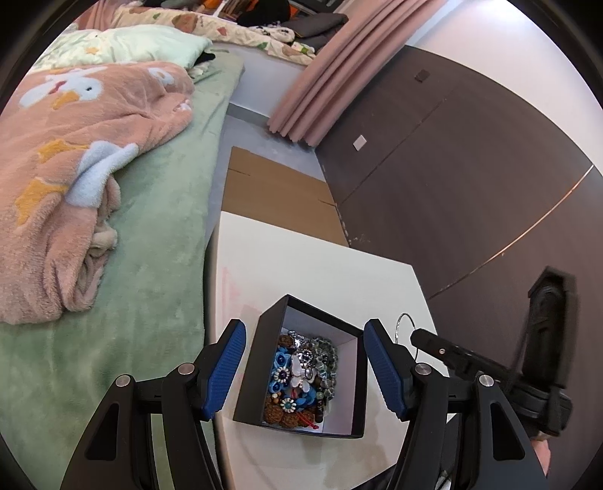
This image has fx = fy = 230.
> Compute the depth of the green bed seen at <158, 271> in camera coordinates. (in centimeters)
20.4 centimeters from the camera.
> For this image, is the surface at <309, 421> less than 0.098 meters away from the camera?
No
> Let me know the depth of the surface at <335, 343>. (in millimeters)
The surface at <335, 343> sits about 256 millimeters away.
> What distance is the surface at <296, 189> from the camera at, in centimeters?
127.6 centimeters.
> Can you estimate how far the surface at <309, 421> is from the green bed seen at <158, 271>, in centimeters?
approx 20.6 centimeters
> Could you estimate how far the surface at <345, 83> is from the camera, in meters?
1.216 meters or so.
